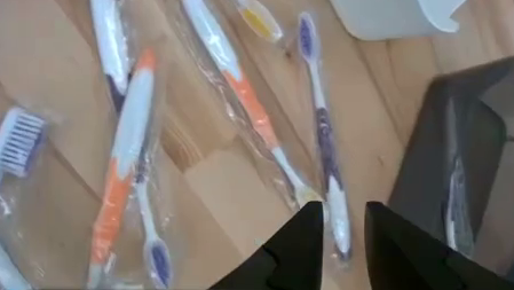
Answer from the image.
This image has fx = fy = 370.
**Question:** tool tip to the purple toothbrush, distance please
Answer in cm.
**Answer:** about 16.5 centimeters

